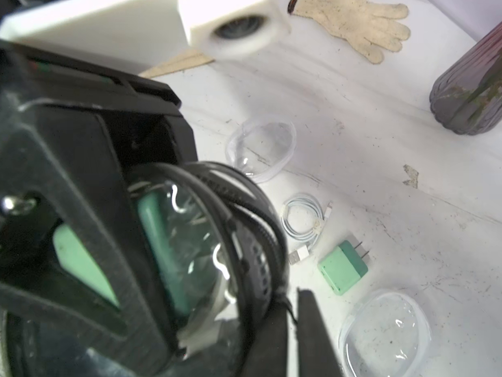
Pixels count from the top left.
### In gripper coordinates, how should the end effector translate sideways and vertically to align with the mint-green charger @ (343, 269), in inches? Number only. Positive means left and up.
-2.4, -6.6

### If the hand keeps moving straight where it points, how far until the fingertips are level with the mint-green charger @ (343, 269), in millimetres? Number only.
165

